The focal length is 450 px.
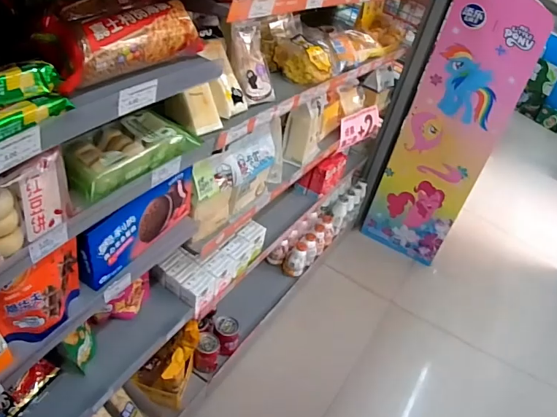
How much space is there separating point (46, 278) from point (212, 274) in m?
0.462

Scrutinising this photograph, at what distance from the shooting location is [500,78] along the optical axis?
1.221m

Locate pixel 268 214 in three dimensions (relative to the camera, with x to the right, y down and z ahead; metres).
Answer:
(-0.024, 0.015, 1.139)

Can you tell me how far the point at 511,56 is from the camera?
3.881 feet

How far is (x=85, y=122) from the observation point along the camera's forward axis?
1.304 ft

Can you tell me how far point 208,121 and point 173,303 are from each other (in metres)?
0.393

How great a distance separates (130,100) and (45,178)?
11.7 centimetres

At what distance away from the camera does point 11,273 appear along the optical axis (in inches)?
16.19

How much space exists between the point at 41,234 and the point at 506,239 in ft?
7.483

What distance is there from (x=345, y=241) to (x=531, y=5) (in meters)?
1.092

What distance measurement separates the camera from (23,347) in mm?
475

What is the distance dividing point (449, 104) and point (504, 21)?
13.02 inches

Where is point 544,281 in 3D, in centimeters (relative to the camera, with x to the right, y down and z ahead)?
(122.1, 34.9, 179.4)

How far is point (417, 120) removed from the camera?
4.633 feet

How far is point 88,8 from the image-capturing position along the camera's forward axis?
0.470m

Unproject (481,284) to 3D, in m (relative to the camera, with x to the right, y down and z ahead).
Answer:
(0.849, 0.325, 1.736)

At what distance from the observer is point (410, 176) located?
1.558 meters

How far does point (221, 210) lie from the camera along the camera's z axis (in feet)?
2.678
